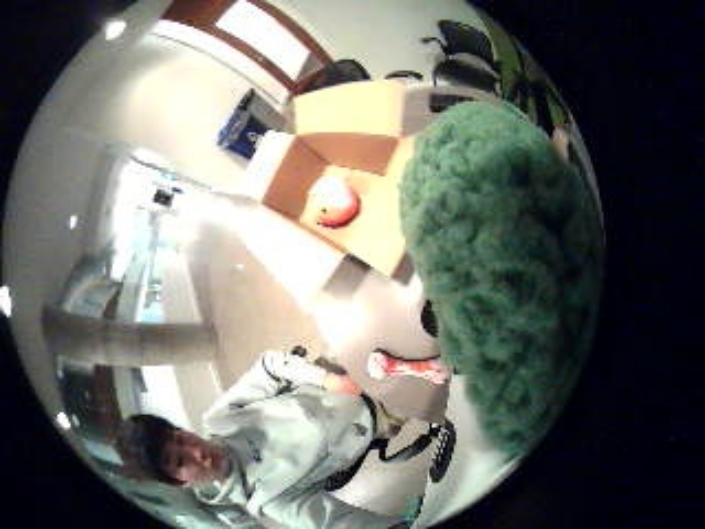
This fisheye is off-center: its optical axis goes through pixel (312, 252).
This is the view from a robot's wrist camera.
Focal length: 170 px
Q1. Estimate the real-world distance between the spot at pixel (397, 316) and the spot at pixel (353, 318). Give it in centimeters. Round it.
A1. 10

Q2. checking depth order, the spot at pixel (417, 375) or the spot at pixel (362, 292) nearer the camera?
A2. spot at pixel (417, 375)

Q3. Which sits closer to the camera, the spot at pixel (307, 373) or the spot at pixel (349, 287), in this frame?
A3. spot at pixel (349, 287)

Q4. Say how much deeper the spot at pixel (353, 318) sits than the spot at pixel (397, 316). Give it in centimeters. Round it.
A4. 6

